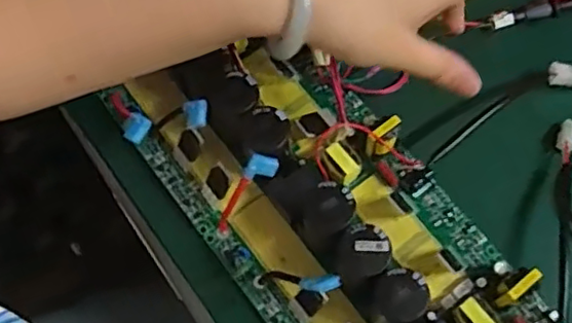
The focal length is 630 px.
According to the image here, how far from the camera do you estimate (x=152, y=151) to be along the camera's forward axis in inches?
16.46

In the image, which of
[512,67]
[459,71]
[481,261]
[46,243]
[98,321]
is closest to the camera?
[459,71]

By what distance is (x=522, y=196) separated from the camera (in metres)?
0.411

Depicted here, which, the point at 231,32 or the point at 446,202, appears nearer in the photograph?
the point at 231,32

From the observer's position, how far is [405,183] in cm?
40.4

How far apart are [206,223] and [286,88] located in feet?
0.348

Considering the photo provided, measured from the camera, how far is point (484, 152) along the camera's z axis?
41.6cm

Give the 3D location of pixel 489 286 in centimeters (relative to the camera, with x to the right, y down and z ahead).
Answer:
(12.2, 7.5, 37.2)

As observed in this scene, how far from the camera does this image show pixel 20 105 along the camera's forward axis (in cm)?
34.9

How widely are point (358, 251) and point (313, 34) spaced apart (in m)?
0.118

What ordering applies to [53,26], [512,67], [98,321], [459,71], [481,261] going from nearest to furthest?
[53,26] → [459,71] → [481,261] → [512,67] → [98,321]

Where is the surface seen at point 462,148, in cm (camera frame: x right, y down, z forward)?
(11.8, -0.9, 41.4)

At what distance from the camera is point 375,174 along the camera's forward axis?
0.407 meters

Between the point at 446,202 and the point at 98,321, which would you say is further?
the point at 98,321

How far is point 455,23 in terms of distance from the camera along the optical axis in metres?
0.398

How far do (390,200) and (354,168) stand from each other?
0.035 metres

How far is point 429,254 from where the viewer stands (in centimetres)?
38.9

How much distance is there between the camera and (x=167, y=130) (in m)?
0.420

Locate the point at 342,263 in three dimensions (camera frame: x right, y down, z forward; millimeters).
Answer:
(31, 55, 343)

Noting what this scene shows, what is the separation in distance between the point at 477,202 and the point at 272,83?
159 millimetres

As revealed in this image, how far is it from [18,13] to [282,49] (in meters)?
0.126

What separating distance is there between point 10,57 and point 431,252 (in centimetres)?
25.9

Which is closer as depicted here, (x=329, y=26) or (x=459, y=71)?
(x=329, y=26)
